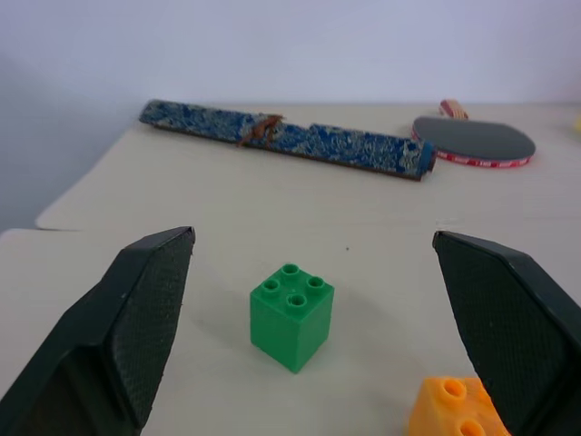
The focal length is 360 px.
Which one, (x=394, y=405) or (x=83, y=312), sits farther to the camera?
(x=394, y=405)

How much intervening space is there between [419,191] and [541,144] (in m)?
0.239

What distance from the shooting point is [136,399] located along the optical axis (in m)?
0.065

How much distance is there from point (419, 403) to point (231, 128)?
1.233 feet

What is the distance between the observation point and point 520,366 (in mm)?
67

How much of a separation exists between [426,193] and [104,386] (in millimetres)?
320

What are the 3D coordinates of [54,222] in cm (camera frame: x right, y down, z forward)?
(-18.5, 0.3, 27.8)

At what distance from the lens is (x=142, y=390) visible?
6.7 centimetres

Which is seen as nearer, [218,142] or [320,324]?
[320,324]

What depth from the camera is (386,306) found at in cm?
20.7

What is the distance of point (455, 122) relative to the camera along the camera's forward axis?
0.498 meters

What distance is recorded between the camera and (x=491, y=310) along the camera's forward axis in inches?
2.96

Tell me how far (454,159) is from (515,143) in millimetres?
101

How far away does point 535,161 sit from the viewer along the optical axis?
0.408m

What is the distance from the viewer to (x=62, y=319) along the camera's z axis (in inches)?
2.39

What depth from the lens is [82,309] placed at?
0.203ft

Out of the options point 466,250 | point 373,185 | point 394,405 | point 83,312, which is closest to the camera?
point 83,312

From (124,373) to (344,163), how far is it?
34.0cm

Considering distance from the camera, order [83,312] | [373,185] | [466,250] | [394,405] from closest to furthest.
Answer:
[83,312] → [466,250] → [394,405] → [373,185]

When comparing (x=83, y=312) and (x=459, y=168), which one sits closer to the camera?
(x=83, y=312)

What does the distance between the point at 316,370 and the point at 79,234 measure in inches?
7.89

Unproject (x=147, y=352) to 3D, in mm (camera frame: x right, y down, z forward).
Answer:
(-28, 26, 69)

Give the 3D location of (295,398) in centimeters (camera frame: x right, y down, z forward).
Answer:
(0.2, 8.0, 15.9)
